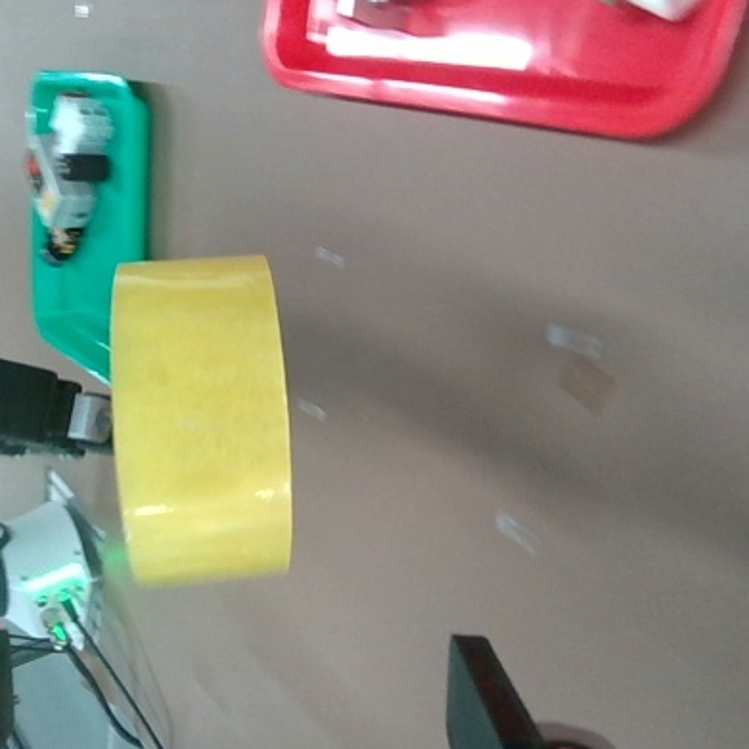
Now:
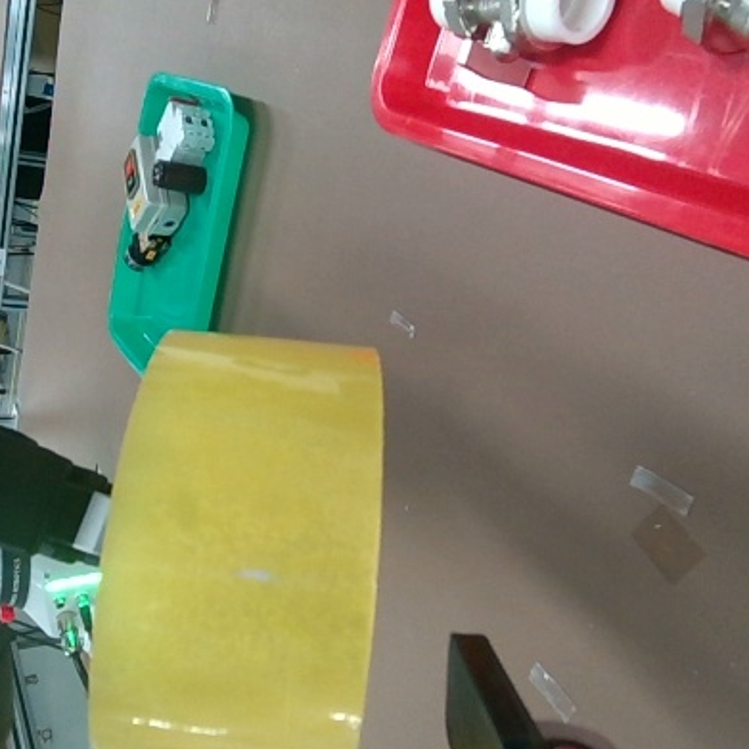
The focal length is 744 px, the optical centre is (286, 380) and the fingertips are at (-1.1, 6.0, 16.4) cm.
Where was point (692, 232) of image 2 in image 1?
[558, 124]
